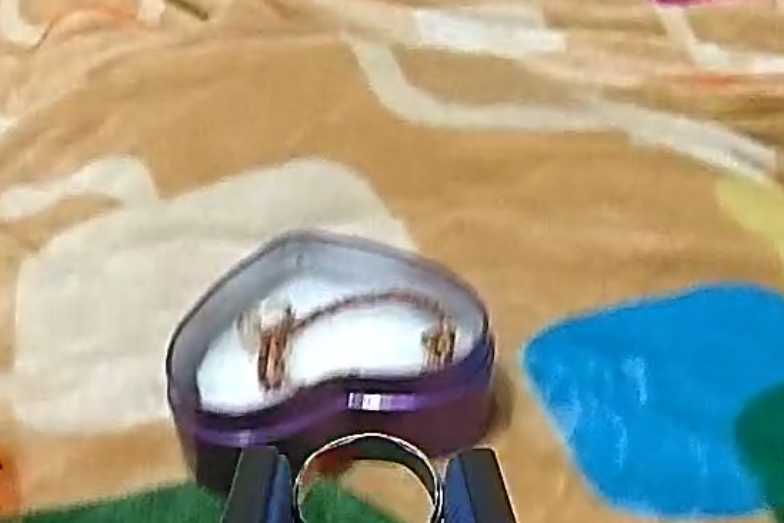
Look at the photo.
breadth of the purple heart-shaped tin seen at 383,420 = 0.101 m
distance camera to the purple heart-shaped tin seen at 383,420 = 0.255 m
